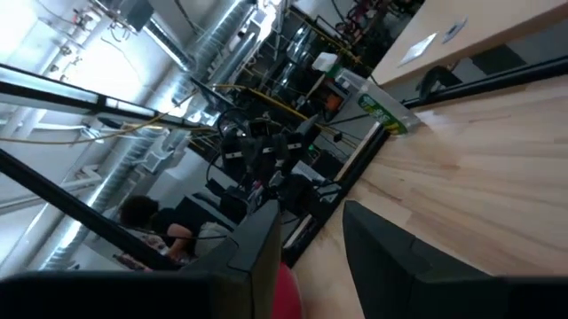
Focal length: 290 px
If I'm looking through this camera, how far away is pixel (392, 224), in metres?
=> That's 0.083 metres.
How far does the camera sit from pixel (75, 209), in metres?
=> About 0.671 metres.
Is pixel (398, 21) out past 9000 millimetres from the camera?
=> No.
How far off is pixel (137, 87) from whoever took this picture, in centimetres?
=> 335.6 centimetres or so.
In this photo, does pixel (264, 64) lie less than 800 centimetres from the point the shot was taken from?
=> Yes.
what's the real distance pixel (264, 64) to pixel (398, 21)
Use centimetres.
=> Roughly 210.9 centimetres in a straight line.
